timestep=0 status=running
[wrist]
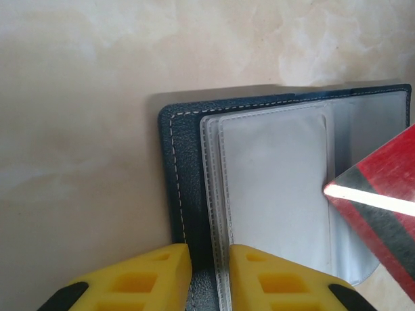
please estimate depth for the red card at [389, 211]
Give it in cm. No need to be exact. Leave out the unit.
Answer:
11
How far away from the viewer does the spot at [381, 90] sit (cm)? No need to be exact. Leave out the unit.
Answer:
14
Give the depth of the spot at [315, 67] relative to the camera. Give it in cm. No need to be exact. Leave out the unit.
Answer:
12
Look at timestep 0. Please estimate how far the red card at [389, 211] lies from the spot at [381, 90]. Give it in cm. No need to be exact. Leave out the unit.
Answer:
7
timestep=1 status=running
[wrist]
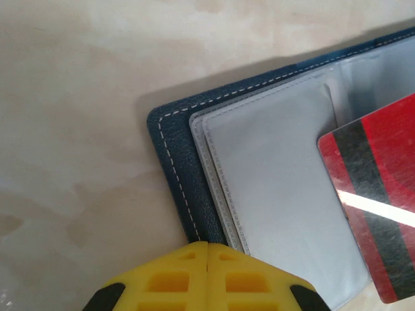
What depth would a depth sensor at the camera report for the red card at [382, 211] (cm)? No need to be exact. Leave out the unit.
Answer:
11
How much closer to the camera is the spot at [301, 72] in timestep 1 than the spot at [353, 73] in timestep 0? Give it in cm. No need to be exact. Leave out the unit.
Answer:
4
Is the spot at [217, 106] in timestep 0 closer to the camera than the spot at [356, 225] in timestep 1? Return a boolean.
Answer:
true
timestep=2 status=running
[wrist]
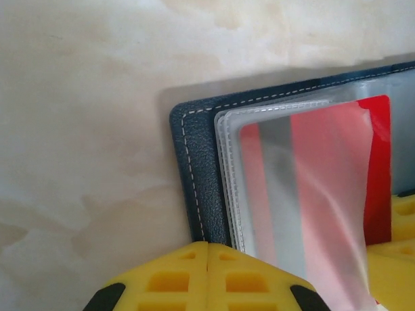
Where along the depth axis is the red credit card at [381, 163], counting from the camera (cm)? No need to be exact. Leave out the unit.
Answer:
10
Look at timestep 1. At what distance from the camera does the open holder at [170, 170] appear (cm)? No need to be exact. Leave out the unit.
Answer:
9
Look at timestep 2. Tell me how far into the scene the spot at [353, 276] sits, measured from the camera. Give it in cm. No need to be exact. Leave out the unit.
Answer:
11
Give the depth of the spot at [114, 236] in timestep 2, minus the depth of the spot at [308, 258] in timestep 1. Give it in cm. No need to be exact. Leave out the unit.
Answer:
-3
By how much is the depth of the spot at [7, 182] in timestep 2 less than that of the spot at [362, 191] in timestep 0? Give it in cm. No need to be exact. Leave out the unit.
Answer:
4
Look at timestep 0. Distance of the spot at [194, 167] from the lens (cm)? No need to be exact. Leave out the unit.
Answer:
9
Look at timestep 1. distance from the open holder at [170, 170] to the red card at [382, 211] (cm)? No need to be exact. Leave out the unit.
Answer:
9
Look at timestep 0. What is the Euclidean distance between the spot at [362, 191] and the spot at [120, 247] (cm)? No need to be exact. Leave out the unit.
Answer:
10
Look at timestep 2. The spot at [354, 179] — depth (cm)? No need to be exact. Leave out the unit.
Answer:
10
